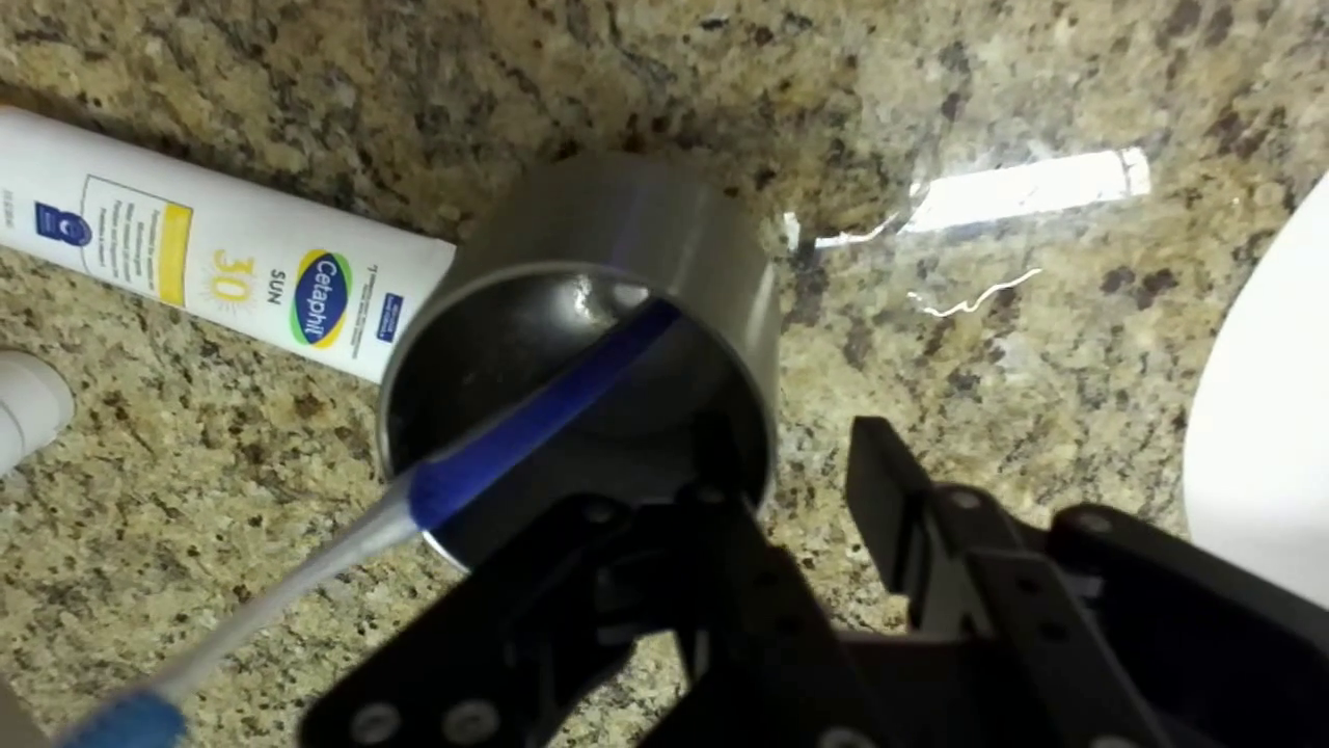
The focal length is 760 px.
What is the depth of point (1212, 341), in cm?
23.7
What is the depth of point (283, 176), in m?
0.244
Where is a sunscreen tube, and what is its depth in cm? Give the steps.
Pixel: (219, 239)
Endpoints: (187, 310), (228, 176)
Apparent size = √((228 − 187)² + (310 − 176)²) = 140 px
Real size ≈ 4.7 cm
Depth = focal length × real size ÷ apparent size = 760 × 4.7 ÷ 140 = 25.5 cm
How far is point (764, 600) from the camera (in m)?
0.093
